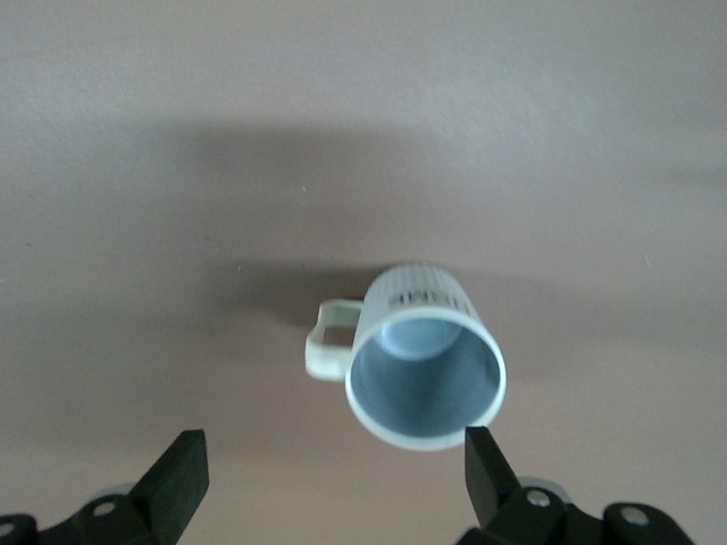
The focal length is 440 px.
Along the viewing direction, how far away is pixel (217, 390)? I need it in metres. ~0.347 m.
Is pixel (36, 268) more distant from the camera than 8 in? Yes.
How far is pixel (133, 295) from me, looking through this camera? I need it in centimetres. ~32.5 cm.
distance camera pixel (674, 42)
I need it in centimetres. ~25.5 cm.
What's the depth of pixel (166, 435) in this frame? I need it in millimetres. ~363 mm.
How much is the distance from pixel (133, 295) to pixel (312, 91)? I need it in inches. ~7.8 in.
